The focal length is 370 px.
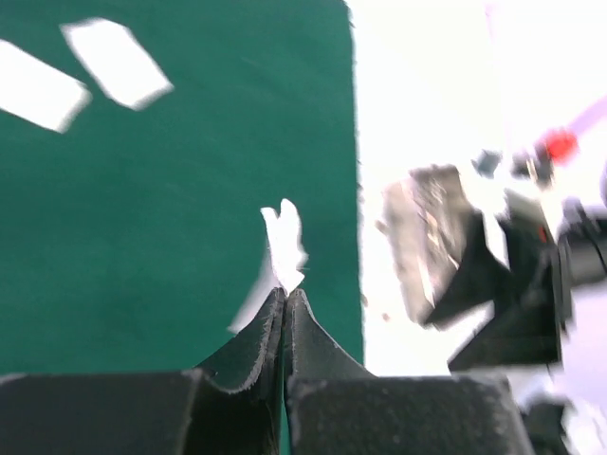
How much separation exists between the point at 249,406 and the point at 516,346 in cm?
29.7

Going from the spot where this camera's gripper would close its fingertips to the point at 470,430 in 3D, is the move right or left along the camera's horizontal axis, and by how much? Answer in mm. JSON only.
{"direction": "right", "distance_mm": 21}

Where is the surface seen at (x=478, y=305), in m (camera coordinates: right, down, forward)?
(0.159, 0.071, 0.347)

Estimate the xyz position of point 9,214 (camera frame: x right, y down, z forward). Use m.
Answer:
(-0.225, -0.012, 0.273)

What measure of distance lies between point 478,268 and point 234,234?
0.785ft

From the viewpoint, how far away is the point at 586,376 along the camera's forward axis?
2.481ft

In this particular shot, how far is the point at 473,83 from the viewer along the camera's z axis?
75.0cm

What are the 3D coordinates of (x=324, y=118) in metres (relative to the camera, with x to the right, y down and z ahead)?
(0.020, -0.145, 0.476)

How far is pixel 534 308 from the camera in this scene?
0.887 feet

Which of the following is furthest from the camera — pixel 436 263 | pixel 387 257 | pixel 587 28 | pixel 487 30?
pixel 487 30

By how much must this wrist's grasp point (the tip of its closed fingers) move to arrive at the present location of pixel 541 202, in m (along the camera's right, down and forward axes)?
(0.179, -0.045, 0.122)

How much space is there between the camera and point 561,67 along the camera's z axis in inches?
28.14

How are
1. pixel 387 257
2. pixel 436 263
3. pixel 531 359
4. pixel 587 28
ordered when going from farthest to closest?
pixel 587 28 > pixel 436 263 > pixel 387 257 > pixel 531 359

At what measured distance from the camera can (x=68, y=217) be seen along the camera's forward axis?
0.296m

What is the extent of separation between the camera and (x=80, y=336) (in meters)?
0.293

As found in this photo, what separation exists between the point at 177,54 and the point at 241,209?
0.543 feet

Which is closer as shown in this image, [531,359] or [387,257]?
[531,359]

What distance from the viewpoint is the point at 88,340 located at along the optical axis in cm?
29.6

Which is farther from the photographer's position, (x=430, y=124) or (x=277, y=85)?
(x=430, y=124)

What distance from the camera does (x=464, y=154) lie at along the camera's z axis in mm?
694

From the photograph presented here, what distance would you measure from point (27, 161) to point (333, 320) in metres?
0.341

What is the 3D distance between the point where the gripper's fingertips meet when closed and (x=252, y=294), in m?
0.251

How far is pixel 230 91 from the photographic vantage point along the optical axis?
1.304ft

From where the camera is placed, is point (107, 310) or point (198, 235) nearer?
point (107, 310)

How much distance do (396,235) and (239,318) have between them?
27.2 cm

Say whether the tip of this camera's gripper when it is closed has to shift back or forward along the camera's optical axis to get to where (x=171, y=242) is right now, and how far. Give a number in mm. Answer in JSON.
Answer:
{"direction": "forward", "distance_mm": 195}

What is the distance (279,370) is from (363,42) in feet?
1.864
